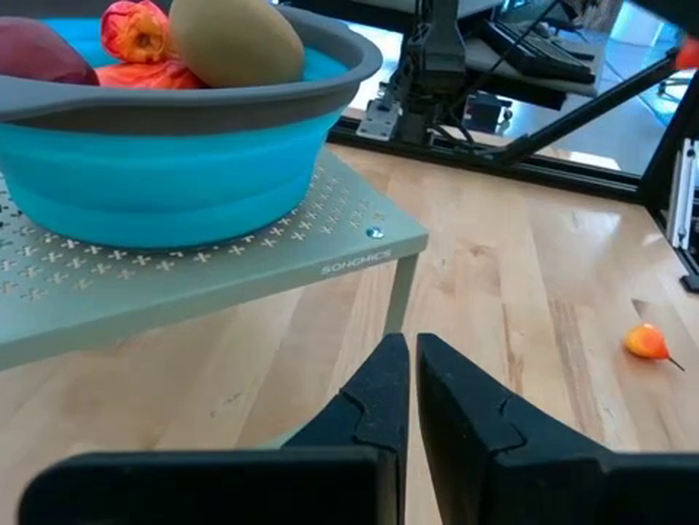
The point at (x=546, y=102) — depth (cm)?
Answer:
Close to 99.6 cm.
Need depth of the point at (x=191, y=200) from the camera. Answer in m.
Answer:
0.177 m, roughly.
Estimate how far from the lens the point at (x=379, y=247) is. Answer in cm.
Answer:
It's roughly 23.7 cm from the lens.
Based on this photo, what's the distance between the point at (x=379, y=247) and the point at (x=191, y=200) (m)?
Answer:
approx 0.096 m
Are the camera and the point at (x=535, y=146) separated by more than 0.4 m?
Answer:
yes
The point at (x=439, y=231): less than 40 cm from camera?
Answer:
no
